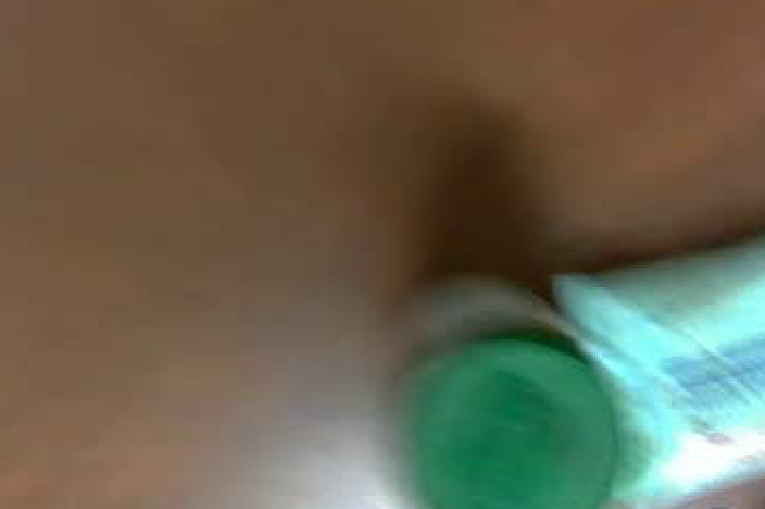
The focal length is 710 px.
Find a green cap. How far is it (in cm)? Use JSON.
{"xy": [513, 431], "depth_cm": 19.1}
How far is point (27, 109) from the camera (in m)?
0.261
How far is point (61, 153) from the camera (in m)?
0.264
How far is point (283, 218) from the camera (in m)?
0.262
